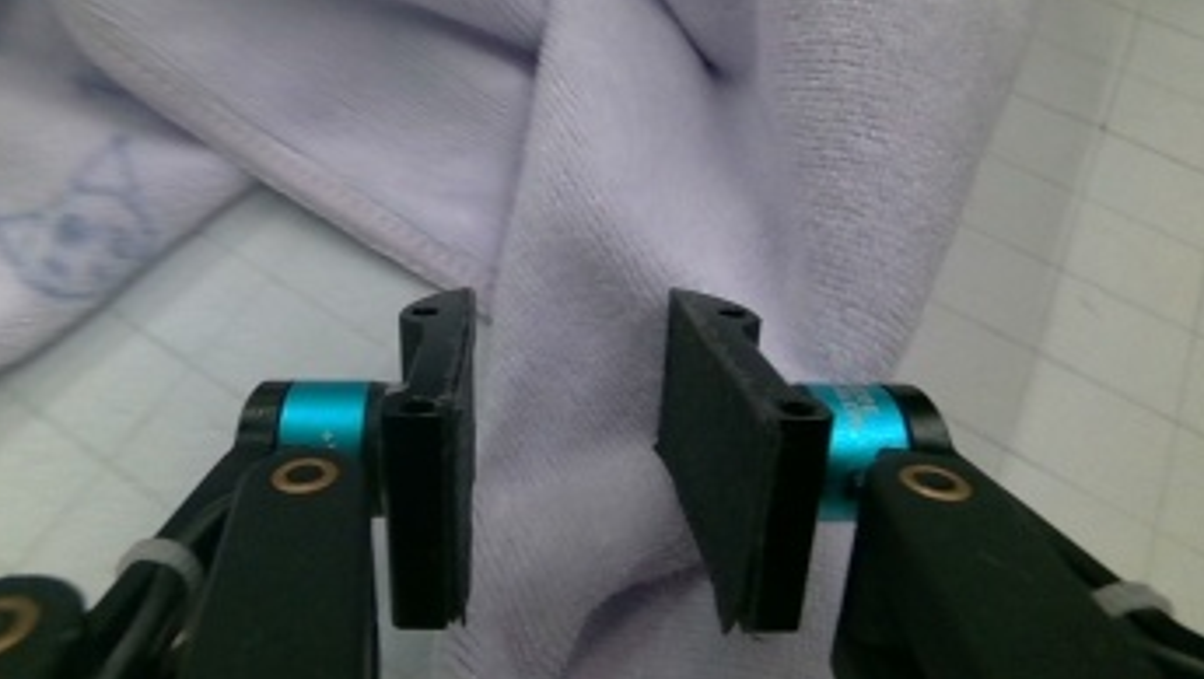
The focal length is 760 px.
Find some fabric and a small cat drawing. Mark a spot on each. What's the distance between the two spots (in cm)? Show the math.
Fabric: pixel (624, 99), depth ≈ 11.5 cm
Small cat drawing: pixel (78, 243), depth ≈ 13.3 cm
Offset in the image plane ≈ 9.5 cm
Depth offset = 13.3 − 11.5 = 1.8 cm
Distance = √(offset in the image plane² + depth offset²) = √(9.5² + 1.8²) = 9.7 cm
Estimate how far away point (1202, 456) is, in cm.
12.3
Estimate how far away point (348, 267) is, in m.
0.13
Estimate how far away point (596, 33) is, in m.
0.13
